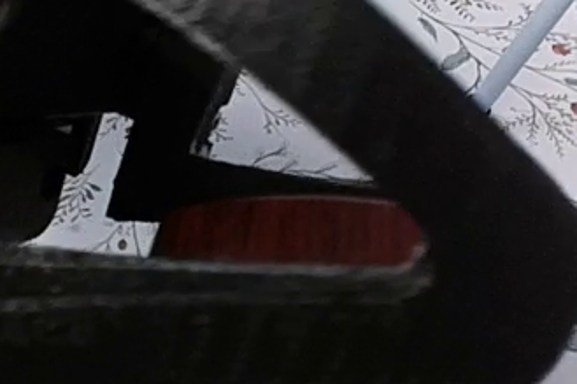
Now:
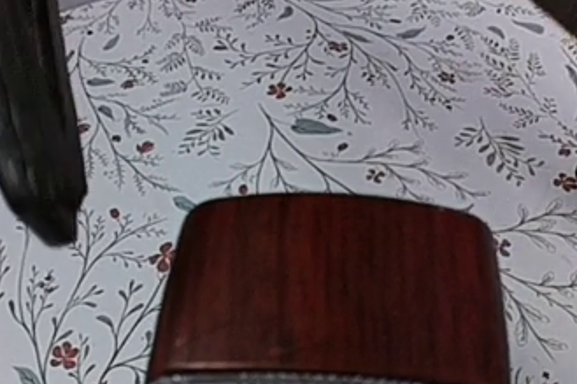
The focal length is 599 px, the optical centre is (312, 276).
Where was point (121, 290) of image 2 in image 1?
hidden
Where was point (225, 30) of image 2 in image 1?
hidden
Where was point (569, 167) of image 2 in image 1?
hidden
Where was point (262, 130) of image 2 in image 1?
hidden
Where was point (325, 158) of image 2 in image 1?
hidden
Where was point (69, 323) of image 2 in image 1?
out of view
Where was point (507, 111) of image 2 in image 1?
hidden
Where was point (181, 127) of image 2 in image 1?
hidden
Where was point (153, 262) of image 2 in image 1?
hidden
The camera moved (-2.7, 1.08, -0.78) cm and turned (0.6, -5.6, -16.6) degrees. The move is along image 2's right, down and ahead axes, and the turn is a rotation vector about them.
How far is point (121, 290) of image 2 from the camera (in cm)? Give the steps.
In image 1: hidden, so can't triangulate
Estimated depth ≈ 30.6 cm
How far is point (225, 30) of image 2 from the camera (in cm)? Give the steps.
In image 1: hidden, so can't triangulate
Estimated depth ≈ 47.1 cm
